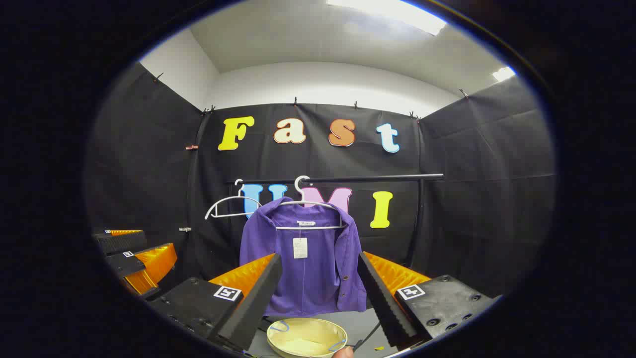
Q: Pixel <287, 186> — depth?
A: 1051mm
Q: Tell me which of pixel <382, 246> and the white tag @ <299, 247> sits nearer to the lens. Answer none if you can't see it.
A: the white tag @ <299, 247>
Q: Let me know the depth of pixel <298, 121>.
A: 1117mm
